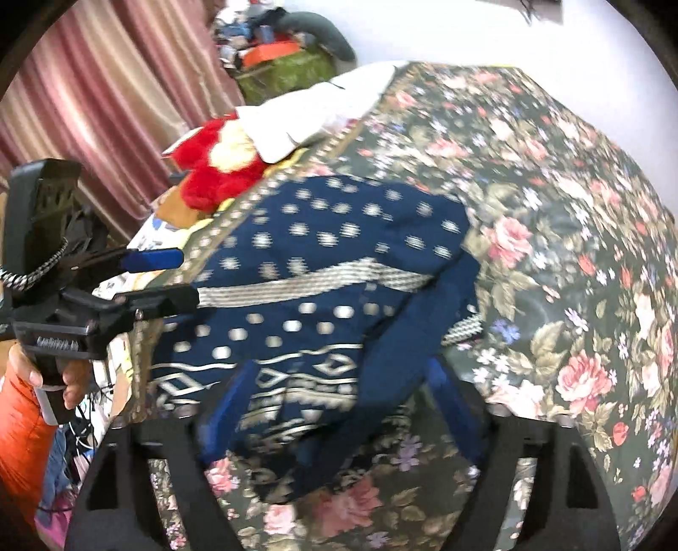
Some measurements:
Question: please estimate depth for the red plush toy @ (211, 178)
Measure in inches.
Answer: 17.0

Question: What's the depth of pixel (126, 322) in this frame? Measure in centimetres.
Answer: 10.6

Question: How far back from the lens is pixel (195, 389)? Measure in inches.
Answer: 5.5

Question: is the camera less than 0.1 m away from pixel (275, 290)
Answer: Nope

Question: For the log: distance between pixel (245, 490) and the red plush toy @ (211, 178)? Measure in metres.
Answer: 0.500

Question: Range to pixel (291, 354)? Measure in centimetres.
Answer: 15.5

